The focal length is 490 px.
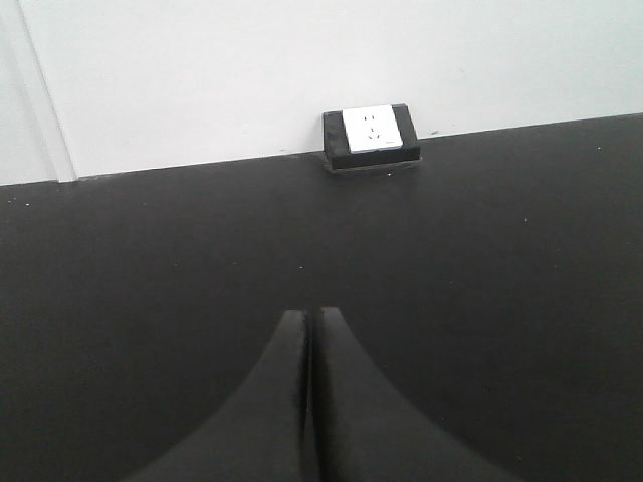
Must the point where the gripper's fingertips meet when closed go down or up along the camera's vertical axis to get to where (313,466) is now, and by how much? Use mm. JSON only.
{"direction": "down", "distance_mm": 145}

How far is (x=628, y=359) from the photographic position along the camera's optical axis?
0.41 m

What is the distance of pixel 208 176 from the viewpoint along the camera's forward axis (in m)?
0.80

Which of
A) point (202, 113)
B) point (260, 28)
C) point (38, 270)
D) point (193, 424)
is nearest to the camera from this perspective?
point (193, 424)

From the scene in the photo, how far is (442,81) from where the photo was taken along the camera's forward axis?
0.84 metres

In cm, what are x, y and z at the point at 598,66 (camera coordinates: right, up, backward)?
(49.6, 26.3, -86.3)

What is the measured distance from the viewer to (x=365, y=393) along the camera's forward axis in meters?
0.08

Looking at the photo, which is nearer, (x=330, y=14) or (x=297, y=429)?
(x=297, y=429)

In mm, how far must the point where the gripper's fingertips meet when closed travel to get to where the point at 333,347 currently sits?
25

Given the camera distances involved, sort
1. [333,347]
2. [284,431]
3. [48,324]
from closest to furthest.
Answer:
1. [284,431]
2. [333,347]
3. [48,324]

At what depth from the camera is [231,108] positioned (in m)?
0.81

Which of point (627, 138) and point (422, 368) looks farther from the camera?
point (627, 138)

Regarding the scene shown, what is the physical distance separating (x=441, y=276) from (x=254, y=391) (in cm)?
47.3

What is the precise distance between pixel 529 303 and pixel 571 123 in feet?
1.79

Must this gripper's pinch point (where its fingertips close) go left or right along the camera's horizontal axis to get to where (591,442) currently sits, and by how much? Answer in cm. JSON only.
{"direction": "right", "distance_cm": 19.9}

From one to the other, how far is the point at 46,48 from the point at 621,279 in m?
0.80

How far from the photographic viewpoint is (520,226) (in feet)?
1.99

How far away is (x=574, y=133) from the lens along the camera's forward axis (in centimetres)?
85.5

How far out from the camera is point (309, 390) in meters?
0.11

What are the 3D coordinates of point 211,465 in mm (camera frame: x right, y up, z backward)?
(-12, -30, -60)

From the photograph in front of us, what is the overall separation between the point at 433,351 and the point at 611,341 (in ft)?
0.50

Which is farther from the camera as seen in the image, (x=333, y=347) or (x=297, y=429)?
(x=333, y=347)

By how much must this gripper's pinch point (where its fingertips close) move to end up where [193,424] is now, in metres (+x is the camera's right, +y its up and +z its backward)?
(-0.092, -0.130, -0.268)

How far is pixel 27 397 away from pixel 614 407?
470mm

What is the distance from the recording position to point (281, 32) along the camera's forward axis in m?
0.76

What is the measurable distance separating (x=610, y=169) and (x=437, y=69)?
0.991 ft

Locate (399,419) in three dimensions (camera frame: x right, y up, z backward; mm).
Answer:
(13, -29, -72)
